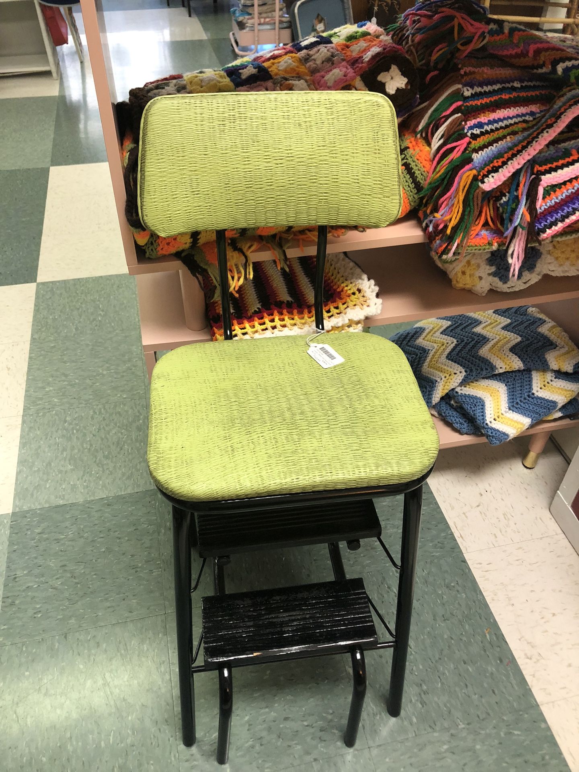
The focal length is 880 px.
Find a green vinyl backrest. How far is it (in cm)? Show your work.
Position in the image: (268, 161)
Edge pixels: (140, 165), (397, 156)
Size in pixels = √((397 − 140)² + (165 − 156)²) = 257 px
Actual size ≈ 34.2 cm
Depth = focal length × actual size / size in pixels = 880 × 34.2 / 257 = 117.1 cm
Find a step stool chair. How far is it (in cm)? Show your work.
Position in the image: (277, 397)
Edge pixels: (268, 96), (347, 744)
Size in pixels = √((347 − 268)² + (744 − 96)²) = 653 px
Actual size ≈ 86.8 cm
Depth = focal length × actual size / size in pixels = 880 × 86.8 / 653 = 117.0 cm
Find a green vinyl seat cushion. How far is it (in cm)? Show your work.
Position in the image: (286, 417)
Edge pixels: (150, 422), (428, 413)
Size in pixels = √((428 − 150)² + (422 − 413)²) = 278 px
Actual size ≈ 35.3 cm
Depth = focal length × actual size / size in pixels = 880 × 35.3 / 278 = 111.7 cm
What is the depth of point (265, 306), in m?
1.404
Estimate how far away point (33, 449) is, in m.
1.725
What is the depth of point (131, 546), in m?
1.558
